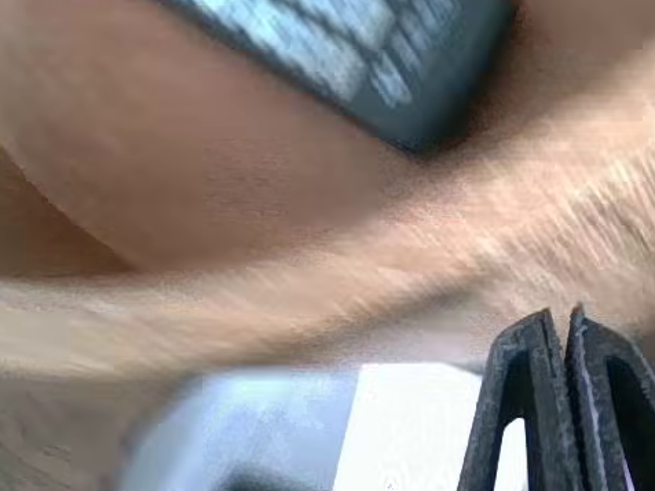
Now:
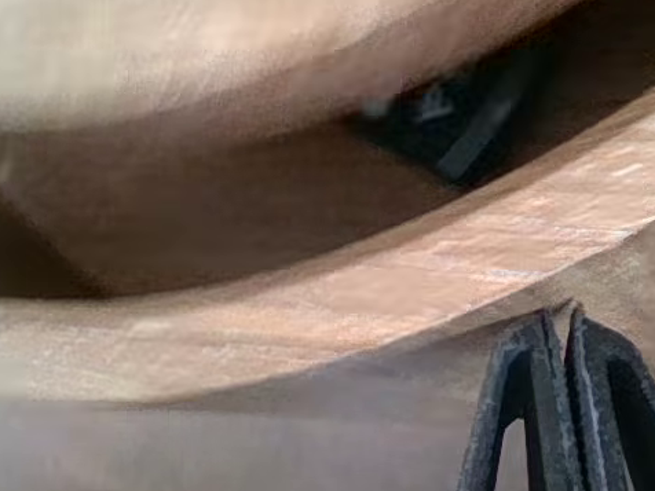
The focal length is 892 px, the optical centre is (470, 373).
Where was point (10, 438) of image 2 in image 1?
hidden
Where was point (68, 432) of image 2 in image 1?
hidden
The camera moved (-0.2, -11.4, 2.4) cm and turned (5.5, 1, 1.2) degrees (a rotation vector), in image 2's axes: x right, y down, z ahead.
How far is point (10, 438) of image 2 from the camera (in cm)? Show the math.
Same point in image 1: hidden, so can't triangulate
Depth ~ 97.5 cm
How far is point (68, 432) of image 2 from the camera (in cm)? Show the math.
Same point in image 1: hidden, so can't triangulate
Depth ~ 94.3 cm
